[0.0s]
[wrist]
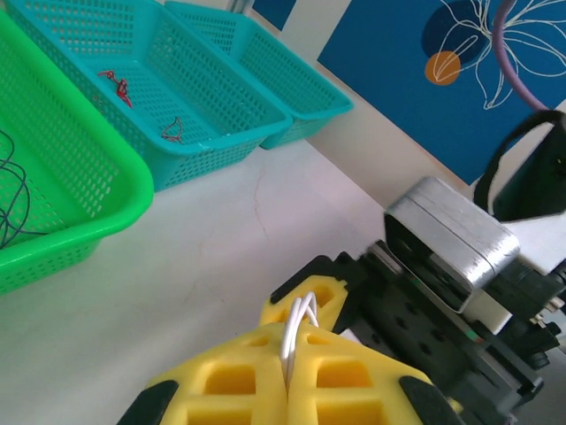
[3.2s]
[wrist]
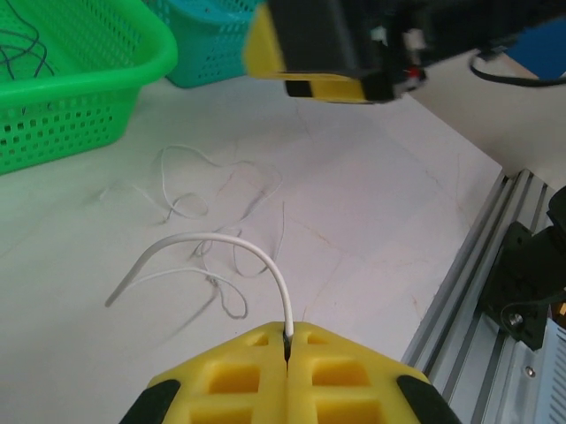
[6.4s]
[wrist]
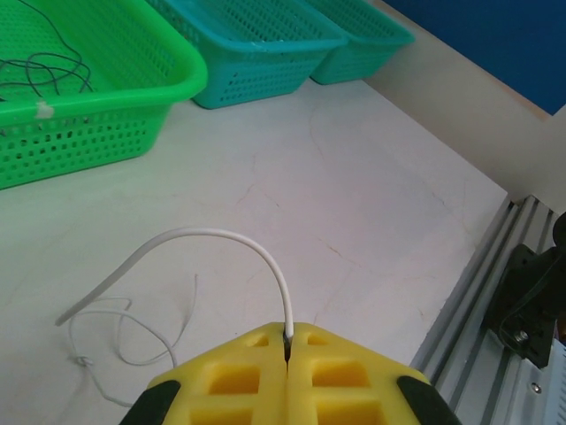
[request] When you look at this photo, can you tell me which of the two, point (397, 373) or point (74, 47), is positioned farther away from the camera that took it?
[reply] Point (74, 47).
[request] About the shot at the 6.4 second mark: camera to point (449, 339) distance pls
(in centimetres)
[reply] About 33.7 cm.
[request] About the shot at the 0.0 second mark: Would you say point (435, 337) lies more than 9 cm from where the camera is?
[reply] Yes.
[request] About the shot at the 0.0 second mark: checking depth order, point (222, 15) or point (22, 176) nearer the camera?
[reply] Point (22, 176).
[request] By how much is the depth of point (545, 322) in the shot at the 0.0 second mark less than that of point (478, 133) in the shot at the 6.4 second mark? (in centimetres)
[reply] 30.7 cm.
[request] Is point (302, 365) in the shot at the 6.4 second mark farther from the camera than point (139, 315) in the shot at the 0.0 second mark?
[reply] No.
